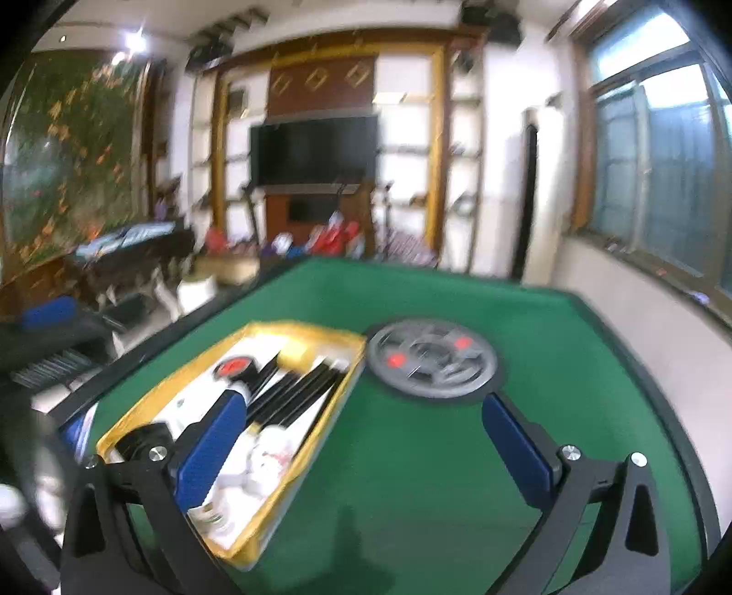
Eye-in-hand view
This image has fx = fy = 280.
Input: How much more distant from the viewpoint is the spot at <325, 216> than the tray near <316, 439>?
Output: 2.19 m
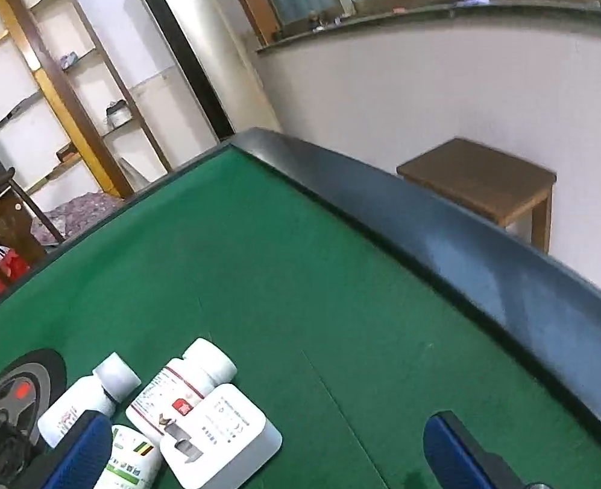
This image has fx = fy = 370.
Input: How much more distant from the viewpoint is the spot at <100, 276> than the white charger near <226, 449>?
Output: 0.27 m
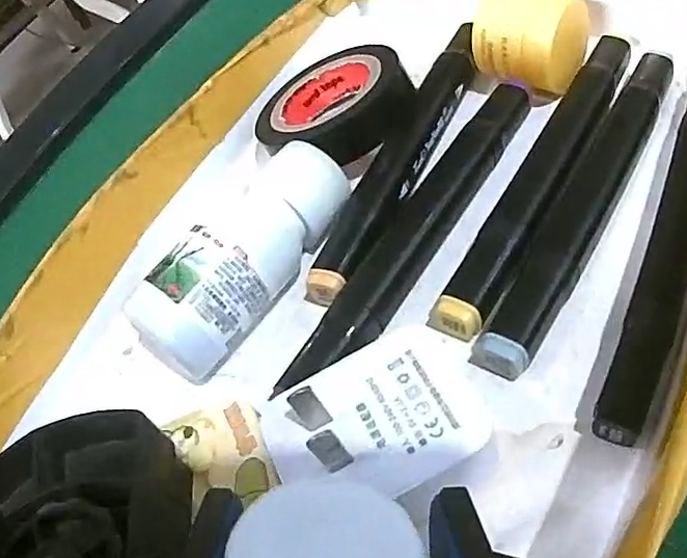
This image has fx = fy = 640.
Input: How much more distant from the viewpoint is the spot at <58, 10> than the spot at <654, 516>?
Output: 2.17 m
